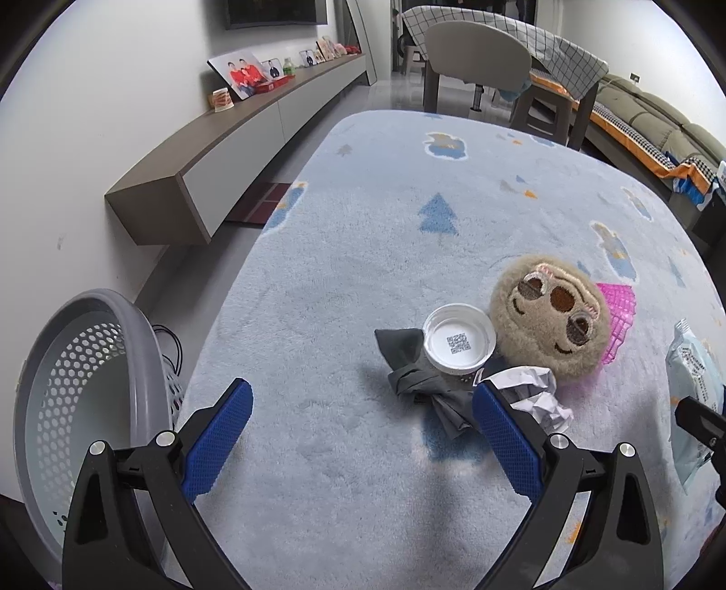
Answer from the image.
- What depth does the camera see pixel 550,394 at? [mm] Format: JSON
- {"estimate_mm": 100}
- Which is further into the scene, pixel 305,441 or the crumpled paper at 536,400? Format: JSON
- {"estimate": "pixel 305,441"}
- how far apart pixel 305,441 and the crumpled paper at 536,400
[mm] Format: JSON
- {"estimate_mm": 110}
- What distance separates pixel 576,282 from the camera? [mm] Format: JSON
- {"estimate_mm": 113}
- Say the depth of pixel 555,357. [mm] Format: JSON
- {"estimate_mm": 108}
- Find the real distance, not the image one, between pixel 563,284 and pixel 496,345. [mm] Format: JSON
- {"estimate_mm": 49}
